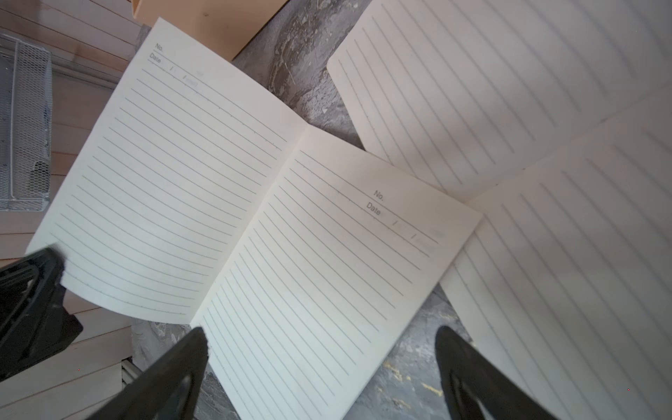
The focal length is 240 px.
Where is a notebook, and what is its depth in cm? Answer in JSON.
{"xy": [254, 200], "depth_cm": 21.9}
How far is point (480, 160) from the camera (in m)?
0.124
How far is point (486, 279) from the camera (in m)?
0.122
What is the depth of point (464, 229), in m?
0.128
